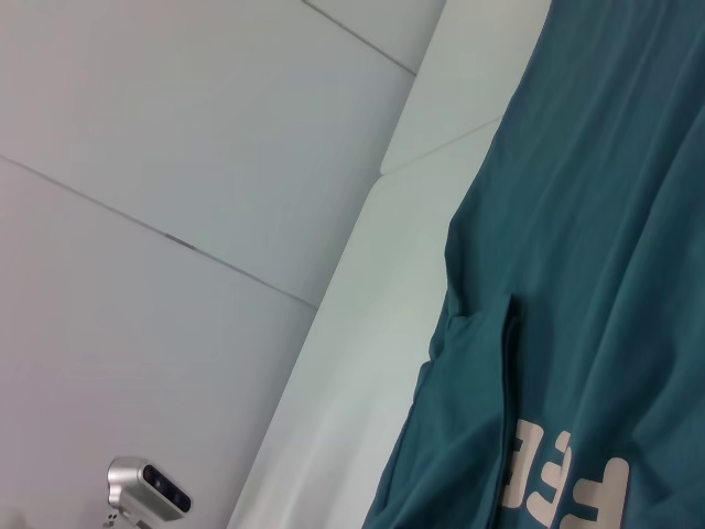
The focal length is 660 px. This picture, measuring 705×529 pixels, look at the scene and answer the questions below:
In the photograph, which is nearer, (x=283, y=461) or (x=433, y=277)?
(x=433, y=277)

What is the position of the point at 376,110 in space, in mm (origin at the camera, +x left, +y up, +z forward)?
(-26, 241, 1026)

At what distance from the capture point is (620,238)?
1.370ft

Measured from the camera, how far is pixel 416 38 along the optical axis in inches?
41.34

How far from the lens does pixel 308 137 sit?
3.244 feet

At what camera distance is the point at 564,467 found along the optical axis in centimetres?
35.9

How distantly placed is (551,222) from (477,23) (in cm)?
47.9

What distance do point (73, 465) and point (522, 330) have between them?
668mm

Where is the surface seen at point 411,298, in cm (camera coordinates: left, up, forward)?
(-5.4, -3.2, 68.9)

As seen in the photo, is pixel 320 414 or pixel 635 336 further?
pixel 320 414

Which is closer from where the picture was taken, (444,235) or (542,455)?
(542,455)

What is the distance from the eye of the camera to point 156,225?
3.000 feet

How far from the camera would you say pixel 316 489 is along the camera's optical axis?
68.7 centimetres

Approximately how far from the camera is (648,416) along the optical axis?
347 millimetres

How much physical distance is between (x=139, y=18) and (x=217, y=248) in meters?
0.324

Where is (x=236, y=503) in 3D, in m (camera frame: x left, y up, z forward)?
(0.167, -0.320, 0.914)

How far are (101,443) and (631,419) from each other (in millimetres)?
737

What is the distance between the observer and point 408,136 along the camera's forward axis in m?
0.936

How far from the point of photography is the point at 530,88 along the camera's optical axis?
63.4cm

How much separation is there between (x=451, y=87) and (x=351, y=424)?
0.453 metres

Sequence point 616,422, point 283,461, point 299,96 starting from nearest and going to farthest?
point 616,422 → point 283,461 → point 299,96

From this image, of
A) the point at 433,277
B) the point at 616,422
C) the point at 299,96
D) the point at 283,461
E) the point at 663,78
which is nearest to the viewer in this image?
the point at 616,422

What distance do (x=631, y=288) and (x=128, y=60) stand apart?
2.473 feet
